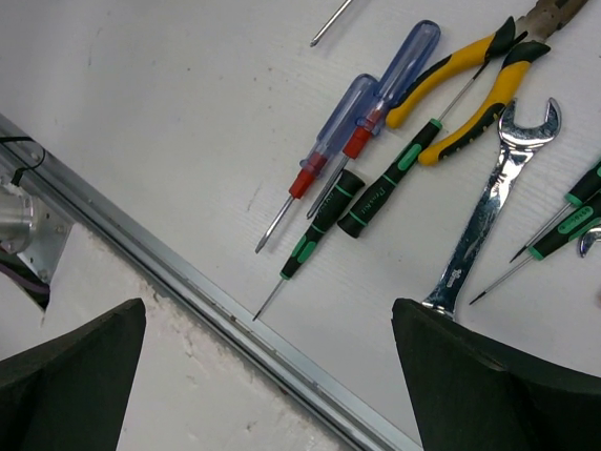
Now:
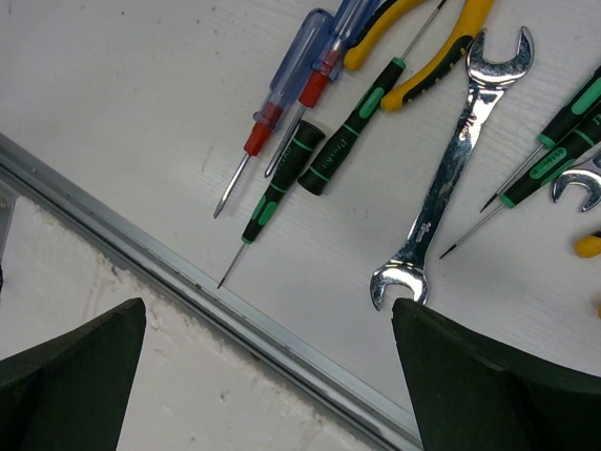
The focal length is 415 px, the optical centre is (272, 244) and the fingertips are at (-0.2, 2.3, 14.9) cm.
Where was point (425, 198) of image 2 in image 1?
[456, 246]
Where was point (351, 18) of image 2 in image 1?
[394, 83]
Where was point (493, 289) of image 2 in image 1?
[521, 337]
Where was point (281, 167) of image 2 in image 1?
[322, 210]
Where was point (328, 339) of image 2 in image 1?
[356, 377]
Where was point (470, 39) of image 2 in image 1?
[502, 106]
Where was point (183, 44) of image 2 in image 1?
[240, 98]
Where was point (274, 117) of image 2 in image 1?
[319, 165]
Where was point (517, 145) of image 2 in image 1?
[545, 202]
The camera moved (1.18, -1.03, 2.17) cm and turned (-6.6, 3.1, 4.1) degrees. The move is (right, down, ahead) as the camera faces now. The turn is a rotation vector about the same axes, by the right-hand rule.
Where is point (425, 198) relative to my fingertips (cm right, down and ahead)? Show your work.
In image 1: (456, 246)
Lens distortion: small
Without the rotation = (456, 246) rotated by (6.6, -3.1, -4.1) degrees = (429, 186)
Shift in y = 186 - 198 = -12 px
Pixels from centre = 186 - 244 = -58 px
Depth = (focal length * move down - pixels from centre * move ahead) / shift = (415 * (-1.03) - (-58) * 2.17) / (-12) = (-427.45 - (-125.86)) / (-12) = -301.59 / (-12) = 25.1 cm
Right of the camera = (x - centre x) * depth / focal length = (425 - 272) * 25.1 / 415 = 9.3 cm
Down from the camera = (y - centre y) * depth / focal length = (198 - 244) * 25.1 / 415 = -2.8 cm
From the fingertips = (right, down, depth) - fingertips = (9.3, -2.8, 25.1) - (-0.2, 2.3, 14.9) = (9.5, -5.1, 10.2) cm
Between the fingers? no
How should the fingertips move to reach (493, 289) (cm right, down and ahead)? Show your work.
In image 1: (521, 337)
Lens distortion: small
Without the rotation = (521, 337) rotated by (6.6, -3.1, -4.1) degrees = (492, 270)
Shift in y = 270 - 289 = -19 px
Pixels from centre = 270 - 244 = 26 px
Depth = (focal length * move down - pixels from centre * move ahead) / shift = (415 * (-1.03) - 26 * 2.17) / (-19) = (-427.45 - 56.42) / (-19) = -483.87 / (-19) = 25.5 cm
Right of the camera ≈ 13.8 cm
Down from the camera ≈ 2.8 cm
From the fingertips = (right, down, depth) - fingertips = (13.8, 2.8, 25.5) - (-0.2, 2.3, 14.9) = (14.0, 0.5, 10.6) cm
Between the fingers? no
